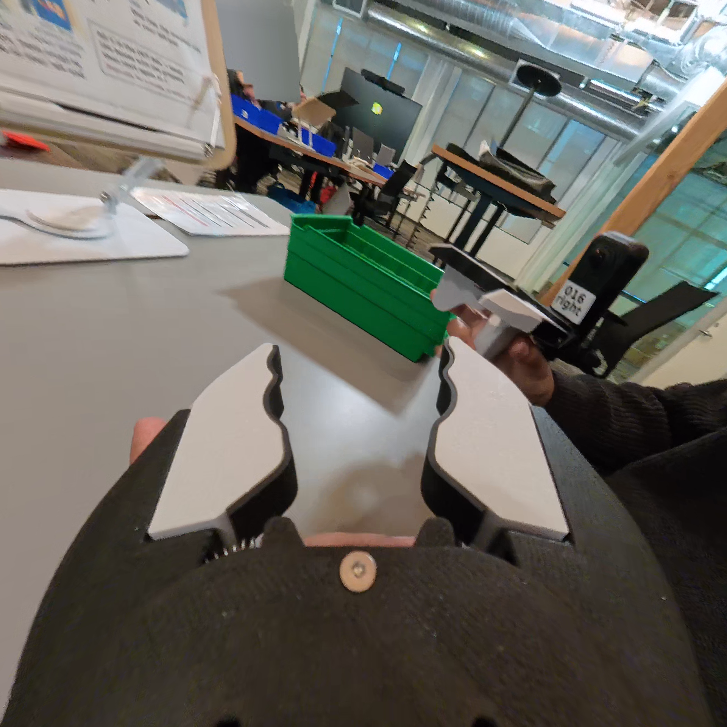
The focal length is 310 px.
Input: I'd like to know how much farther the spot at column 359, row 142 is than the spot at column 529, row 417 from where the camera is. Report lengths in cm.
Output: 357.3 cm
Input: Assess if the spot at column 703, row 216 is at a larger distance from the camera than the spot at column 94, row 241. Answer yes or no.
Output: Yes
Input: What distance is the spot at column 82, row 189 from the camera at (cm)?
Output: 46.7 cm
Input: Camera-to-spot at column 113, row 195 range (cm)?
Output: 41.7 cm
